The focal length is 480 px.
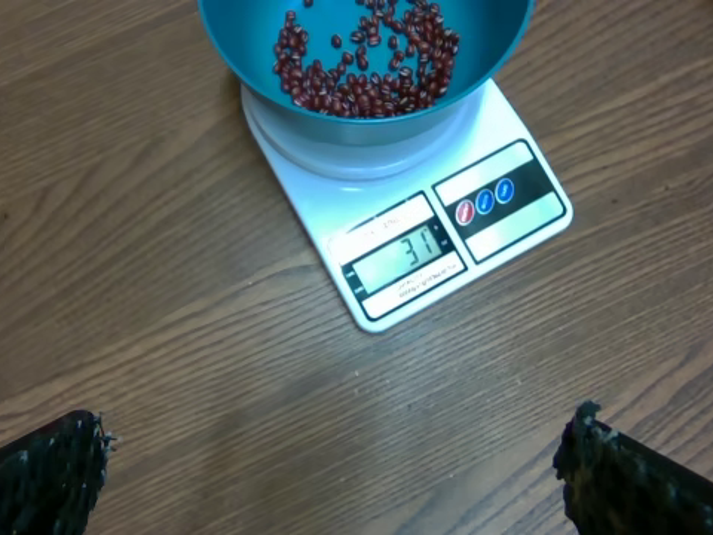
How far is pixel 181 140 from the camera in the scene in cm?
32.8

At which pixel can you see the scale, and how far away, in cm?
(415, 223), 29.5 cm

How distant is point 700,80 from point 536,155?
0.471 feet

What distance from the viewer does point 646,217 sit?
0.318 meters

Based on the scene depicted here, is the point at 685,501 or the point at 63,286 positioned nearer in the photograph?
the point at 685,501

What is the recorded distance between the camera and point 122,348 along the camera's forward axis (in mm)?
297

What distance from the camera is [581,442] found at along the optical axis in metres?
0.093

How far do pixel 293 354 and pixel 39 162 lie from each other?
22.1 cm

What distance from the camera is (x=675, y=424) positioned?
11.47 inches

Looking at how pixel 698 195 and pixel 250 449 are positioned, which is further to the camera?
pixel 698 195

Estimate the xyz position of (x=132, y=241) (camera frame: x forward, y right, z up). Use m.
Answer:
(0.312, -0.147, 0.017)

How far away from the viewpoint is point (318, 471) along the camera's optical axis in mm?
283

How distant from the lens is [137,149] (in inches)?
12.85

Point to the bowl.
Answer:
(233, 43)

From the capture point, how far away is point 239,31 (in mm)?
265

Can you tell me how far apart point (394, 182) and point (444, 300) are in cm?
8.0

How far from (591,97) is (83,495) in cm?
36.5

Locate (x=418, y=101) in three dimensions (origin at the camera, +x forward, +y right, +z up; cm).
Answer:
(28.5, 3.6, 9.7)
